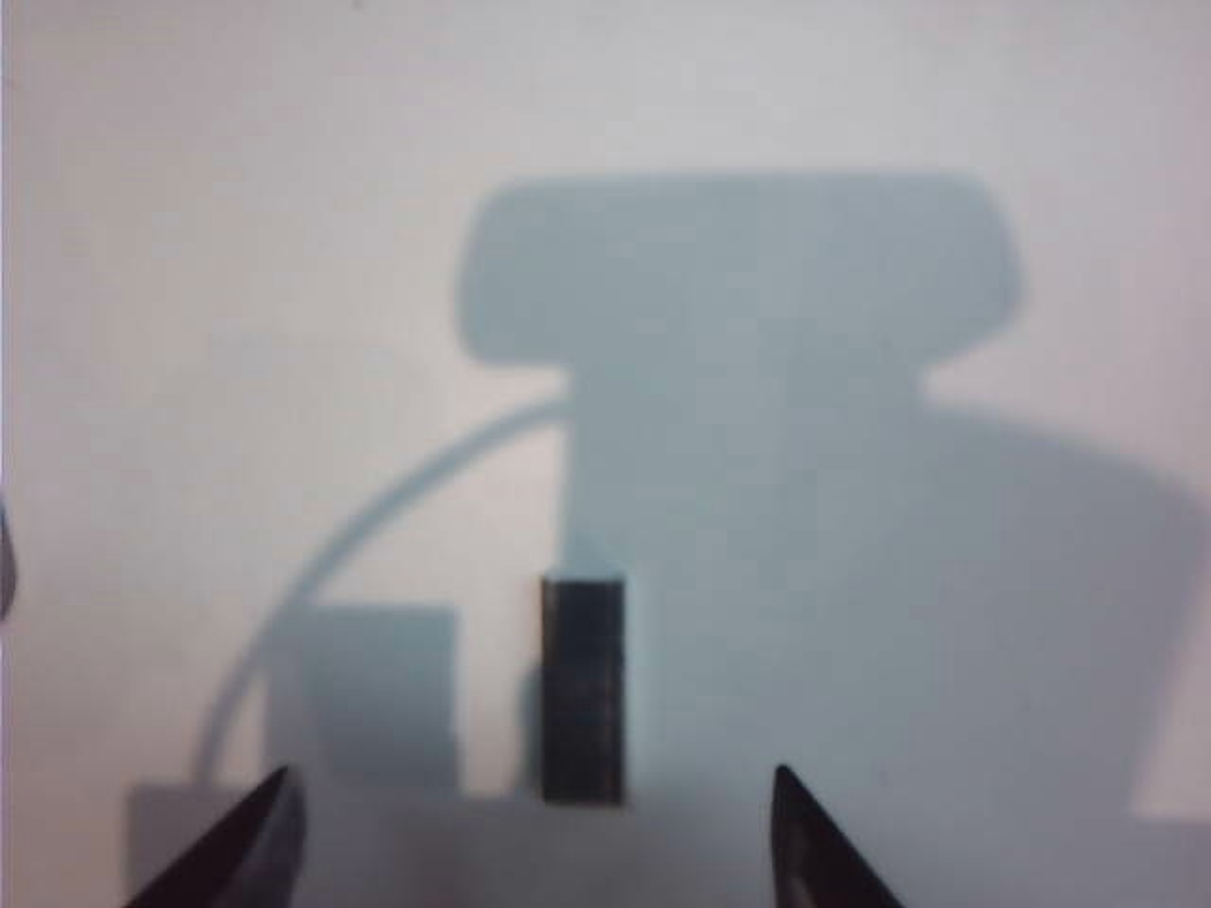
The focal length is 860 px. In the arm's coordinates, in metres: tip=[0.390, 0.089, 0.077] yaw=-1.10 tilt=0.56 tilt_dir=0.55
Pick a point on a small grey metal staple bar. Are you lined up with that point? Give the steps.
Small grey metal staple bar: at (581, 687)
Where the gripper would land: (573, 695)
Gap right in the picture ≈ 0.001 m
Gap up in the picture ≈ 0.000 m
Picture right, in the arm's axes = (cos(yaw), sin(yaw)) = (cos(-1.10), sin(-1.10)) = (0.454, -0.891)
Picture up, in the arm's axes = (-sin(yaw), cos(yaw)) = (0.891, 0.454)
Move = gap right × picture right + gap up × picture up = 0.001 × (0.454, -0.891) + 0.000 × (0.891, 0.454) = (0.000, -0.001) m
Goal = tip + move = (0.390, 0.089) + (0.000, -0.001) = (0.390, 0.088) m
Distance to move = √(0.000² + (-0.001)²) = 0.001 m
Lined up (within 0.02 m)? 0.001 < 0.02, so yes
